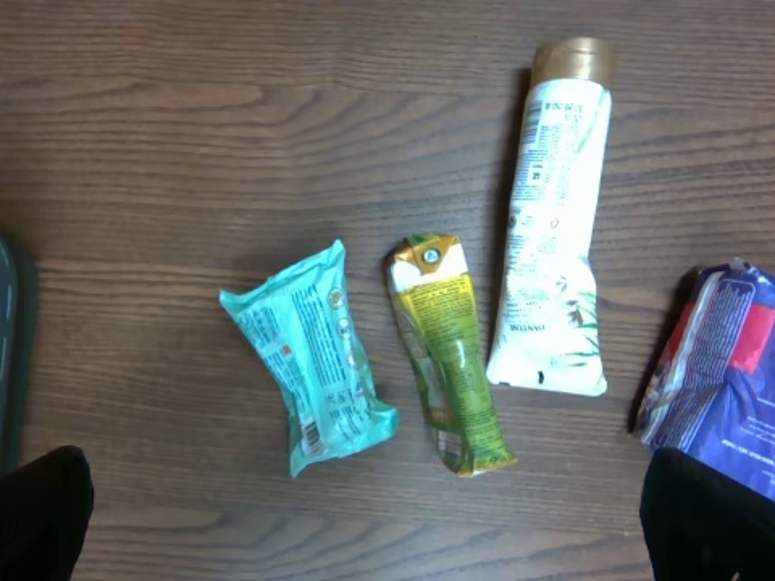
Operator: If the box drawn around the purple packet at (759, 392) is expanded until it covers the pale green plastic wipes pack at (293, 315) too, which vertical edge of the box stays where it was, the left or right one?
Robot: right
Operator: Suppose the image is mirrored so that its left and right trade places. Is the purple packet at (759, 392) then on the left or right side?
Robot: left
